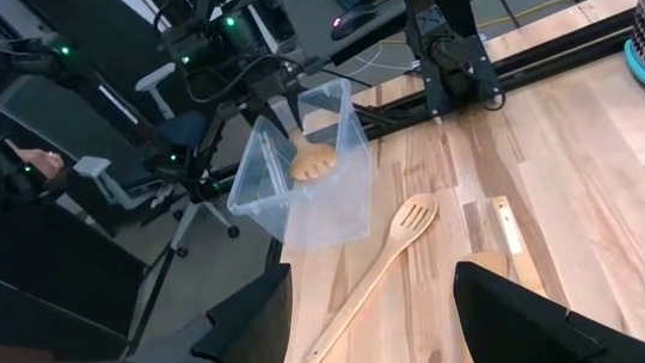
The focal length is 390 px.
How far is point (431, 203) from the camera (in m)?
0.593
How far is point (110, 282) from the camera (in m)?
2.210
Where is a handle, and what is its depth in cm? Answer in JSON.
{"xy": [368, 282], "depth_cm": 55.4}
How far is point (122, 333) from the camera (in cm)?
207.9
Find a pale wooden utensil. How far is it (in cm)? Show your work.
Location: (416, 214)
Edge pixels: (317, 338), (431, 195)
Size in pixels = sqrt((431 - 317)**2 + (338 - 195)**2) = 183 px
Physical size ~ 27.3 cm
Distance = focal length * physical size / size in pixels = 390 * 27.3 / 183 = 58.2 cm
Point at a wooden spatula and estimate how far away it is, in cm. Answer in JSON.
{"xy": [491, 259], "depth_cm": 49.3}
